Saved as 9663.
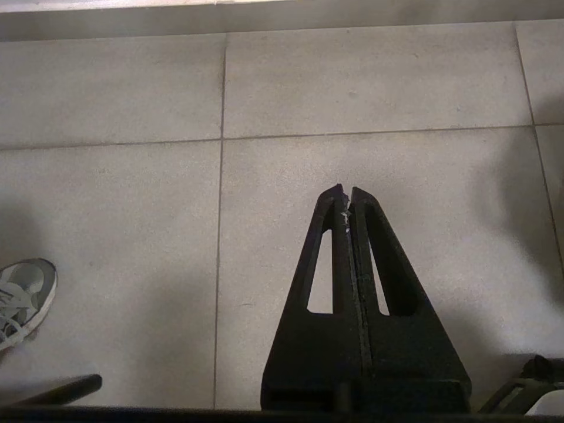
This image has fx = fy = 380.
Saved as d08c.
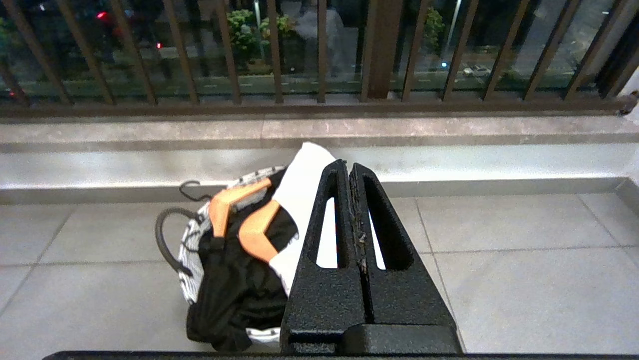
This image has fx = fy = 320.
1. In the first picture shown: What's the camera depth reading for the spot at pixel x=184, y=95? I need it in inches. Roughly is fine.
30 in or so.
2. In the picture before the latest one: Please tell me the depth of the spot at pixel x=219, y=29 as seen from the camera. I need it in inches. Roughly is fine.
Approximately 31 in.
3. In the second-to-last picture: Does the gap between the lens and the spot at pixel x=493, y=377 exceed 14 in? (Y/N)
Y.
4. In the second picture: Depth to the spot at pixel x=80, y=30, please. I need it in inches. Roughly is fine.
33 in, roughly.
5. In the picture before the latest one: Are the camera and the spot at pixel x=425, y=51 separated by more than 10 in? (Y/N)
Y.
